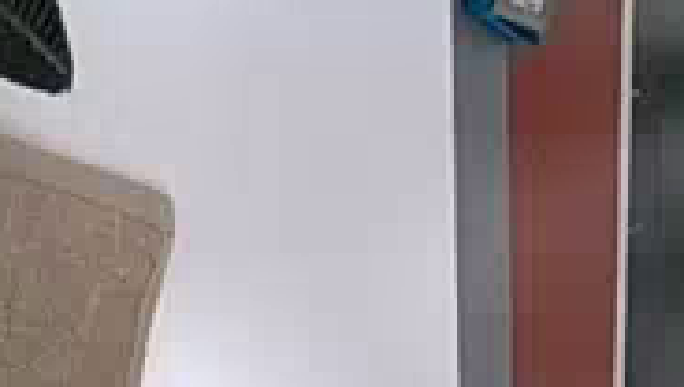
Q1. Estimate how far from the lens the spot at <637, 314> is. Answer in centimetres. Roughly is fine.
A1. Approx. 320 cm.

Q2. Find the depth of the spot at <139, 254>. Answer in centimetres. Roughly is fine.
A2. Approx. 36 cm.

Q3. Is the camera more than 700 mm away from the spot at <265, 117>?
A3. Nope.

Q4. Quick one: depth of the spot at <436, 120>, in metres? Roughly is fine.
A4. Approx. 0.53 m.

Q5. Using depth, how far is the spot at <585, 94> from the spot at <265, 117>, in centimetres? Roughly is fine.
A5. Approx. 241 cm.

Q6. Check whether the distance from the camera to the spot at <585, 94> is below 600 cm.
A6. Yep.

